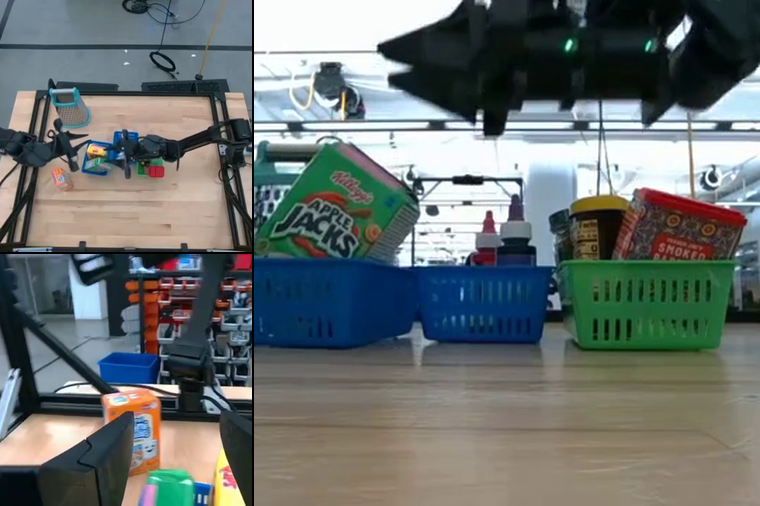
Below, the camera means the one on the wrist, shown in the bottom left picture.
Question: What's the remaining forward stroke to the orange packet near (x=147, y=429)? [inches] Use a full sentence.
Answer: Only counting the approach direction, the orange packet near (x=147, y=429) is forward of the fingertip plane by 7.2 in.

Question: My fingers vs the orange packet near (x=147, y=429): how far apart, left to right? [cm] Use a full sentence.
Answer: The left/right gap between the gripper fingers and the orange packet near (x=147, y=429) measures 2.1 cm left.

